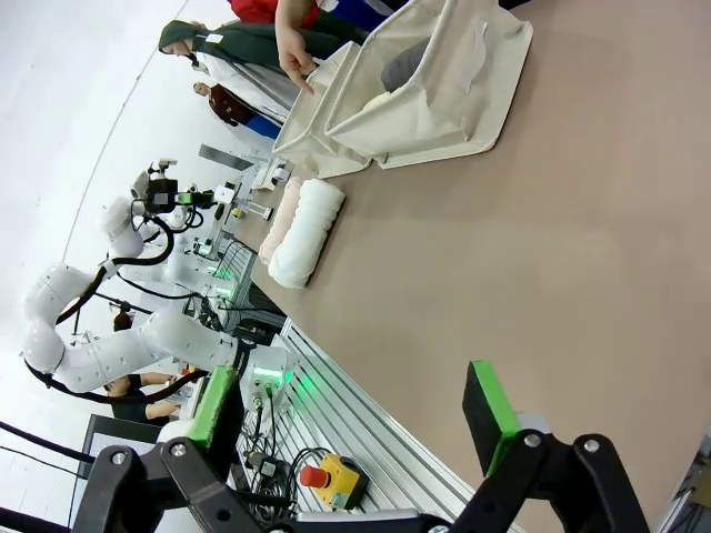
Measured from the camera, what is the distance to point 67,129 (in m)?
3.507

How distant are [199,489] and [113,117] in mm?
4919

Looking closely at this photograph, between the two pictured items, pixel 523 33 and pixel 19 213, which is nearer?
pixel 523 33

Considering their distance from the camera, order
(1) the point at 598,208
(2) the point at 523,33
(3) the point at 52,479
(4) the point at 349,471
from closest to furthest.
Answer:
(1) the point at 598,208 → (2) the point at 523,33 → (4) the point at 349,471 → (3) the point at 52,479

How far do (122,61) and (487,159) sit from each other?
490.7 cm

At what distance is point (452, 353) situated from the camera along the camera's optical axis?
1.254ft

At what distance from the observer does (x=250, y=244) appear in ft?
7.091

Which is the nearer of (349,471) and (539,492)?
(539,492)

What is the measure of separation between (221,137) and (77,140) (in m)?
1.744

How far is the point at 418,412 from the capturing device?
0.391m

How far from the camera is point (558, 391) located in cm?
26.9

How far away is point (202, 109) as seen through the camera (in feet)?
13.755

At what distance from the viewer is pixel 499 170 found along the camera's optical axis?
417 mm

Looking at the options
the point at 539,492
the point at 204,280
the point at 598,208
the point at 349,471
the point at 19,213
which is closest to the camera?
the point at 539,492

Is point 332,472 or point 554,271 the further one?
point 332,472

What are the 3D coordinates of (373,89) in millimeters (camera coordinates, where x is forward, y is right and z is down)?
(642, 29, -320)

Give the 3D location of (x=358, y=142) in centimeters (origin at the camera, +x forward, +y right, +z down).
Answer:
(56.8, 0.2, -19.4)

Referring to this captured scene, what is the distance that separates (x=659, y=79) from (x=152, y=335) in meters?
1.028

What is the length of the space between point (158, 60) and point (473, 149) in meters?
4.836

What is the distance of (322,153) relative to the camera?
2.395 feet

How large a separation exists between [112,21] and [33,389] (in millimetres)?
4325

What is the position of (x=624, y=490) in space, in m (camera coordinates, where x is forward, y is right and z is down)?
(0.071, 0.064, 0.051)

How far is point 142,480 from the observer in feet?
0.289
